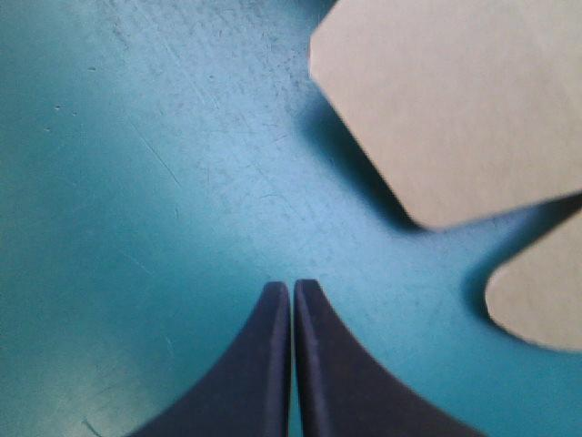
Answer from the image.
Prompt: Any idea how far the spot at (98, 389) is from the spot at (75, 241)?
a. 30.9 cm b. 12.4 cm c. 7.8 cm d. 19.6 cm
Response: c.

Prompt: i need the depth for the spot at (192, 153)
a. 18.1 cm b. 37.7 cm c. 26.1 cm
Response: c.

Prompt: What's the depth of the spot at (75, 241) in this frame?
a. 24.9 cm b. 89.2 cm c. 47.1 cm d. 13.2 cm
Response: a.

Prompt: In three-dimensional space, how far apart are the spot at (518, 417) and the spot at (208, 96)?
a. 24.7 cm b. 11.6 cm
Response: a.

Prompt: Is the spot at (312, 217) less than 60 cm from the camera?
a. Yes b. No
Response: a.

